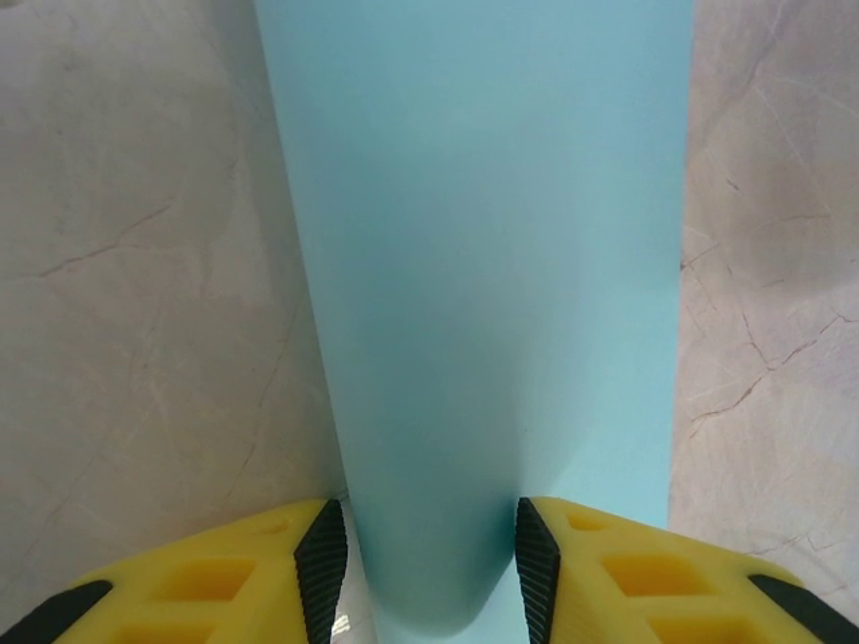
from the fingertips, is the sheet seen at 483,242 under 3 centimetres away Nope.
